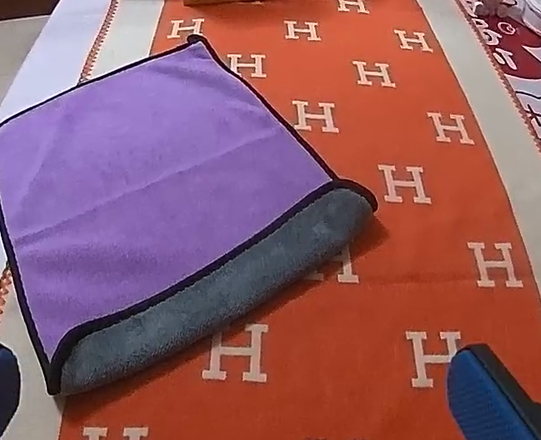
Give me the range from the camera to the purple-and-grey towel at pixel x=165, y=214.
Roughly 43.2 centimeters.

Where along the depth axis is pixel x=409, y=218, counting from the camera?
I'd estimate 44.5 centimeters.

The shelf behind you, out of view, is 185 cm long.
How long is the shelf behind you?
The shelf behind you is 185 cm long.

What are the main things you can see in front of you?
Towel, patterned cloth, gripper fingertips

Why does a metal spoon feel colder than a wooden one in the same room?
Metal conducts heat away from your hand faster than wood does.

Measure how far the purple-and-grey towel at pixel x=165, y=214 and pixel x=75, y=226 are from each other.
It's about 7.9 centimeters.

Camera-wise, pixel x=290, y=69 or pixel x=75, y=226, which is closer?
Pixel x=75, y=226 is closer.

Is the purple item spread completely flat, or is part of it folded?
Folded over along one edge

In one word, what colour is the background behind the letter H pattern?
Orange

